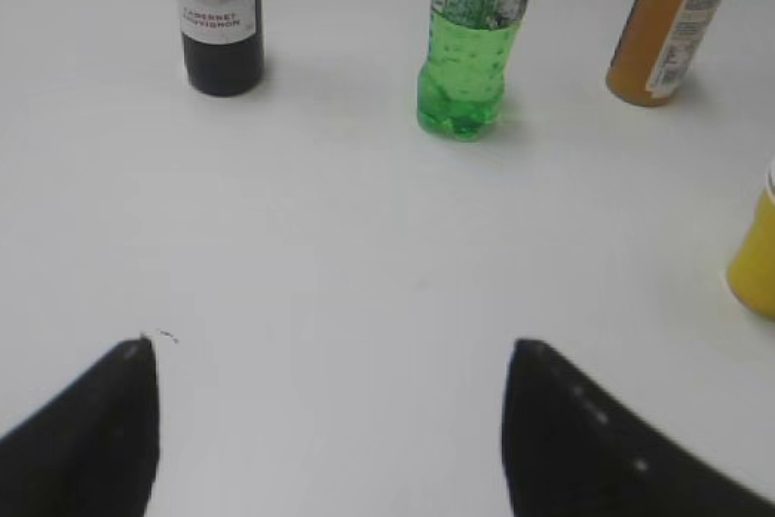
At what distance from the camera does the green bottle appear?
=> approx. 440mm
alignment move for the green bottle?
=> 95mm right and 28mm up
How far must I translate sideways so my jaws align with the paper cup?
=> 240mm right
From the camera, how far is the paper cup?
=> approx. 400mm
